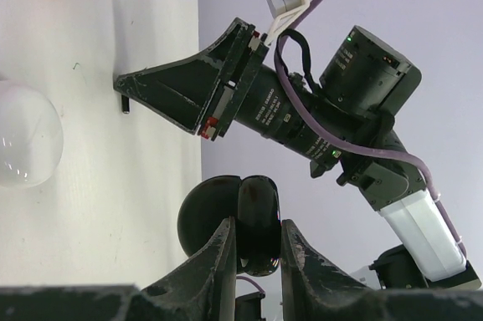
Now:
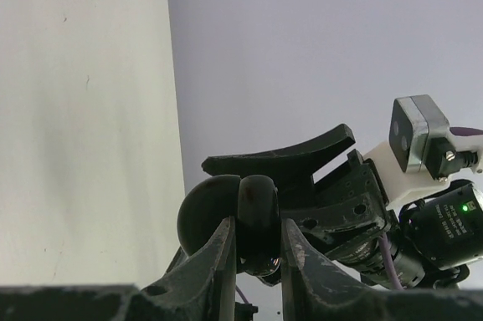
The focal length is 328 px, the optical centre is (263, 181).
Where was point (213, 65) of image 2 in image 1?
hidden
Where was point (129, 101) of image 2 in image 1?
hidden
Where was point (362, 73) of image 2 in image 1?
hidden
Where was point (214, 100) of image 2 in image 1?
hidden
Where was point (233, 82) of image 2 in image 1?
hidden
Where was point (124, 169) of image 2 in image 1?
[163, 164]
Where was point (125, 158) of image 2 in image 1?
[164, 154]
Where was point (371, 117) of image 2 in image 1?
hidden
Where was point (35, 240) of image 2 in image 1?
[105, 225]
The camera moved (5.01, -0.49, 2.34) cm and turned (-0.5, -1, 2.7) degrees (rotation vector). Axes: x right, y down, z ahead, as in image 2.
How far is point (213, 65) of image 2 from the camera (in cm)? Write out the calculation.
Match in image 1: hidden, so can't triangulate
Estimated depth ≈ 73.2 cm
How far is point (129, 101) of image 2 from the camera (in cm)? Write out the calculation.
Match in image 1: hidden, so can't triangulate
Estimated depth ≈ 43.5 cm
